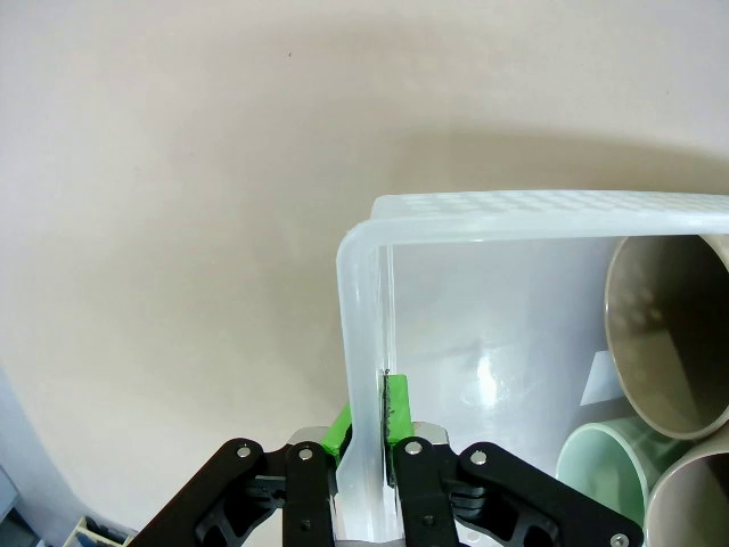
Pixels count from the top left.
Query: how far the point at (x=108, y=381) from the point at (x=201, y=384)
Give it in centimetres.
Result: Best guess: 9 centimetres.
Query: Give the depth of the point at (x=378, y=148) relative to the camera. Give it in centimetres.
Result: Maybe 18 centimetres.
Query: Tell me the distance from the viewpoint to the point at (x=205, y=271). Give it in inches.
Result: Roughly 8 inches.
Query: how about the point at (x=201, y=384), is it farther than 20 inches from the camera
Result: no
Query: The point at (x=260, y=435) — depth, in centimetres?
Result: 26 centimetres.
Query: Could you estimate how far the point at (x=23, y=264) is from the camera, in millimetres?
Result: The point at (x=23, y=264) sits about 236 millimetres away.
